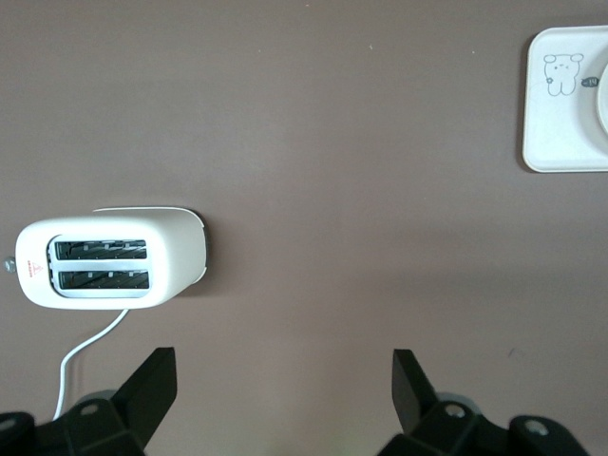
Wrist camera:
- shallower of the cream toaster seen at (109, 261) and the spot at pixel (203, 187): the cream toaster seen at (109, 261)
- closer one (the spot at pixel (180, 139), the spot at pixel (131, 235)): the spot at pixel (131, 235)
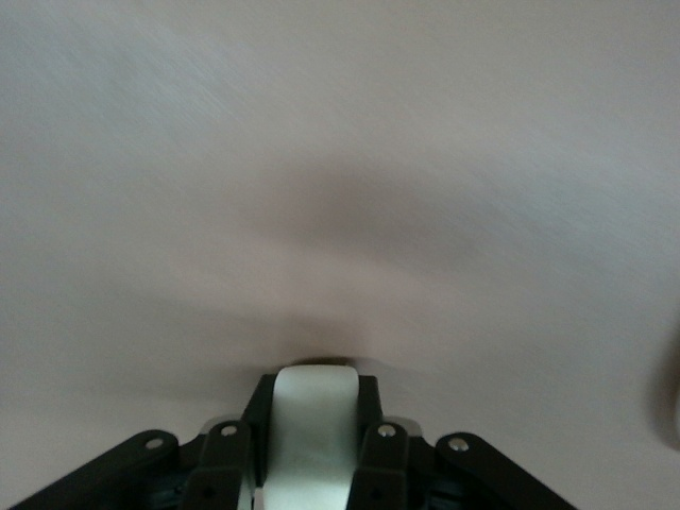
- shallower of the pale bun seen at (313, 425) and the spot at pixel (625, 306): the pale bun seen at (313, 425)
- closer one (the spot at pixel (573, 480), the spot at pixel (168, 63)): the spot at pixel (168, 63)
